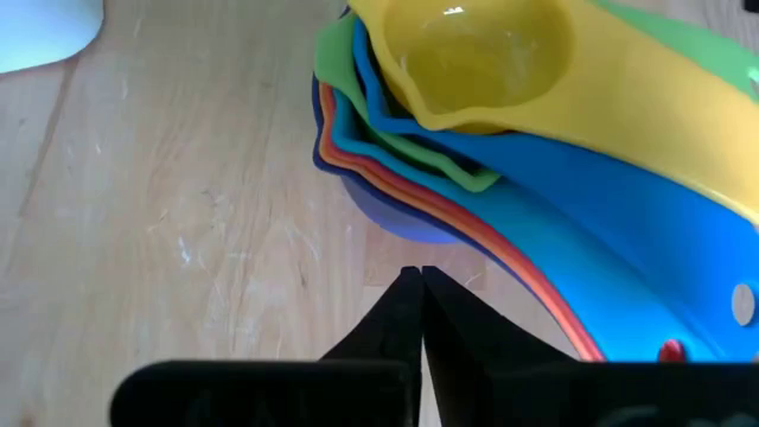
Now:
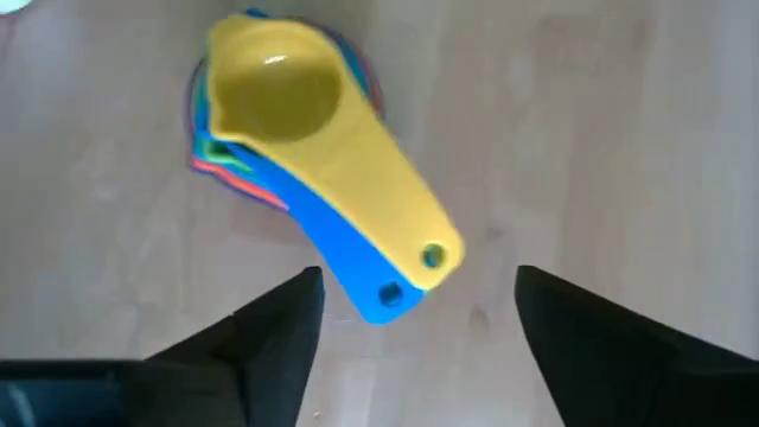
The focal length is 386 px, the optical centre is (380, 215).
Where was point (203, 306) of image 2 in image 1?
hidden
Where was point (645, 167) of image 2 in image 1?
out of view
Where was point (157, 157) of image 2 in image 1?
[265, 192]
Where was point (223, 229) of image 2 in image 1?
[364, 274]
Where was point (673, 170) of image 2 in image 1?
out of view
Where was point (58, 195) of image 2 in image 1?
[150, 258]
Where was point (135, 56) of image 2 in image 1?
[225, 79]
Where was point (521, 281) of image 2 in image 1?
on the gripper
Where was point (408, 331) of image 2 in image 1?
hidden
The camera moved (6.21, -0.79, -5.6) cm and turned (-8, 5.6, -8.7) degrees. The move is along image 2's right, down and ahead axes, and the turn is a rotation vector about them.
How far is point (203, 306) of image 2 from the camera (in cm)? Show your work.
Match in image 1: hidden, so can't triangulate
Depth by eye ~ 20.0 cm
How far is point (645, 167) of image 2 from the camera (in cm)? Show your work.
Match in image 1: out of view, so can't triangulate
Depth by eye ~ 25.1 cm
